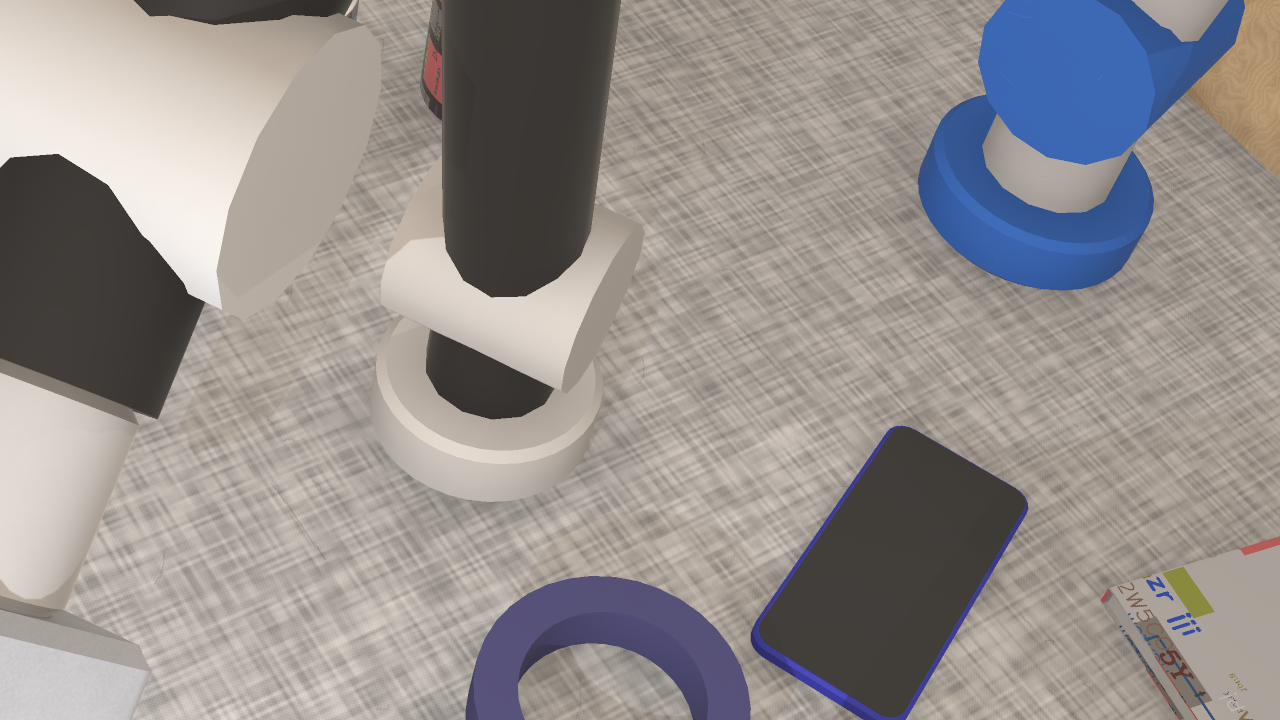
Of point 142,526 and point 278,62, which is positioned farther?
point 142,526

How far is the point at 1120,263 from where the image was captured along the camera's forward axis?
3.233 feet

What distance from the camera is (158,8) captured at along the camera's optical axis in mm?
420

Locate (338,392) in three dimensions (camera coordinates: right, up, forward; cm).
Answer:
(-13.4, -1.4, 84.3)

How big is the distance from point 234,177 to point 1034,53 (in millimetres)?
568

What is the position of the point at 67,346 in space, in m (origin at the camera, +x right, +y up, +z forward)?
(-0.127, 0.003, 0.420)

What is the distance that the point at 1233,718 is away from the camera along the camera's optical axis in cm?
81.2

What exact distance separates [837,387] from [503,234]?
0.852 ft

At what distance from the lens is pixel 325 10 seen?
1.432ft

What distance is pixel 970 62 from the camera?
3.588 ft

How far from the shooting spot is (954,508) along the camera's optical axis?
86.1 centimetres

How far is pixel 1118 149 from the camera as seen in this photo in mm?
898

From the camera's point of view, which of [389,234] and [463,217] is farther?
[389,234]

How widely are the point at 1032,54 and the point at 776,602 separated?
11.60 inches

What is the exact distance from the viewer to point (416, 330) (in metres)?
0.83

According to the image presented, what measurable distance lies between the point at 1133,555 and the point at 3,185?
596mm

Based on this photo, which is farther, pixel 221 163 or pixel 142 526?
pixel 142 526

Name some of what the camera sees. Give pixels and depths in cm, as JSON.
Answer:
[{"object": "phone", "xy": [890, 576], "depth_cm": 82.8}]
